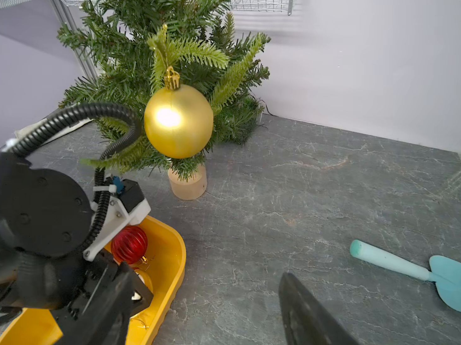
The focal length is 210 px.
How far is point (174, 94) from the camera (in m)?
0.159
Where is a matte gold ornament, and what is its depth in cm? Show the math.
Position in the image: (178, 114)
Endpoints: (152, 144), (199, 92)
Size in pixels = sqrt((199 - 152)^2 + (144 - 92)^2) = 70 px
Real size ≈ 5.5 cm
Distance from the camera = focal length * real size / size in pixels = 210 * 5.5 / 70 = 16.5 cm
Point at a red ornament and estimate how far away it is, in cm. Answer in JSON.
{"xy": [130, 242], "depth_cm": 31.0}
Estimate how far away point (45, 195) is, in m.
0.136
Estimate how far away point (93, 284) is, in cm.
19.5
